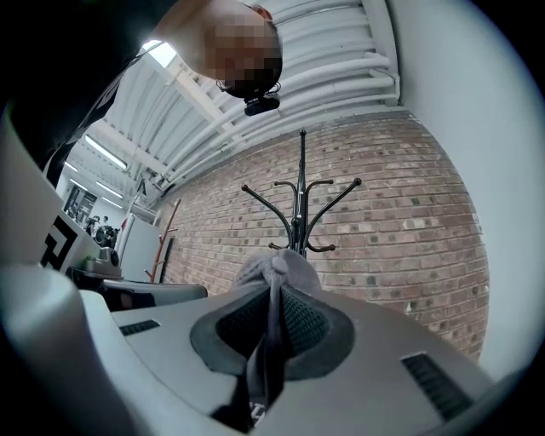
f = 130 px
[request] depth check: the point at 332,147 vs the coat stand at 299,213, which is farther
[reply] point at 332,147
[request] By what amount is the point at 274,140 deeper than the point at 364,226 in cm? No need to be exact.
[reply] 69
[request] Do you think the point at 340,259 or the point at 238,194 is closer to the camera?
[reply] point at 340,259
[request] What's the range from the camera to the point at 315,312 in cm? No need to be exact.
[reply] 6
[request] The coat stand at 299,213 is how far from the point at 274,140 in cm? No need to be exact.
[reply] 114
